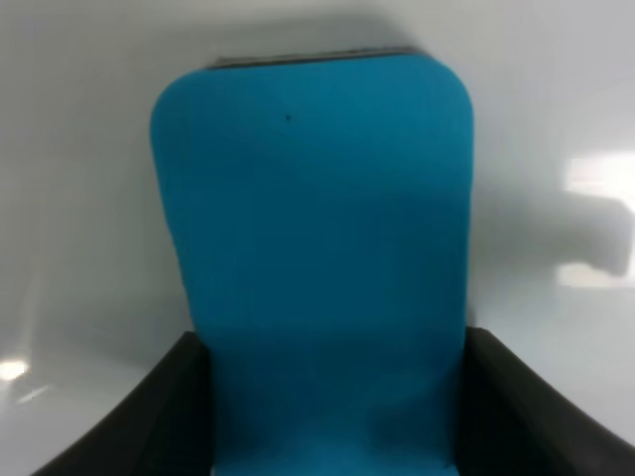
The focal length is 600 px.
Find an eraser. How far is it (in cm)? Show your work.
Location: (318, 217)
Endpoints: (180, 264), (467, 264)
Size in pixels = 467 - 180 = 287 px
Real size: about 5.3 cm
Distance from the camera = focal length * real size / size in pixels = 600 * 5.3 / 287 = 11.1 cm
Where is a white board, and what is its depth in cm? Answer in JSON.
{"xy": [68, 149], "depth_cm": 11.6}
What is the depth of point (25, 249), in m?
0.12
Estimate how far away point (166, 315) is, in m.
0.13
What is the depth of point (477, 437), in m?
0.11
